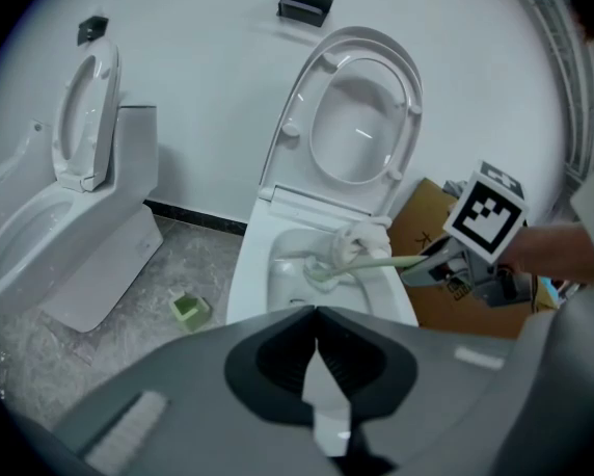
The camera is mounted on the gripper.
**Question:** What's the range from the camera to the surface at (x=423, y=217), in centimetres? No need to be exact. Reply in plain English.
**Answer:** The depth of the surface at (x=423, y=217) is 60 centimeters.

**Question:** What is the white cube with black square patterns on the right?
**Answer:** It is a marker cube attached to a hand-held gripper.

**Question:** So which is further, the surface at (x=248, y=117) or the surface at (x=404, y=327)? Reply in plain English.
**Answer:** Of the two, the surface at (x=248, y=117) and the surface at (x=404, y=327), the farther is the surface at (x=248, y=117).

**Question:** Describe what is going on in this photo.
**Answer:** A hand-held gripper with a patterned marker cube is holding a brush inside a white toilet whose lid and seat are raised. Another white toilet stands to the left, and a small green container sits on the grey floor between them. A brown cardboard box is against the white wall on the right.

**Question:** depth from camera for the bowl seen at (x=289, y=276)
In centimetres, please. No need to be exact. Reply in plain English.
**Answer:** From the viewpoint of this photo, the bowl seen at (x=289, y=276) is 45 centimeters away.

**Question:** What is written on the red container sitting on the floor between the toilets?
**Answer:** The container there is green, not red, and no writing is visible on it.

